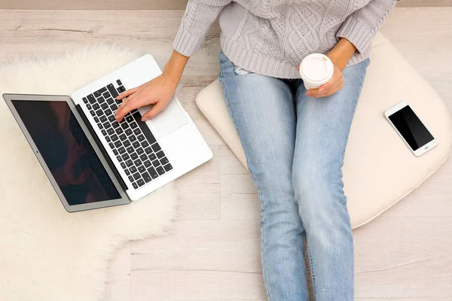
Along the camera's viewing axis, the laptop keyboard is 6.0 feet out.
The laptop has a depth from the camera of 6.0 feet.
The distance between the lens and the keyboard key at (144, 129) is 6.0 feet.
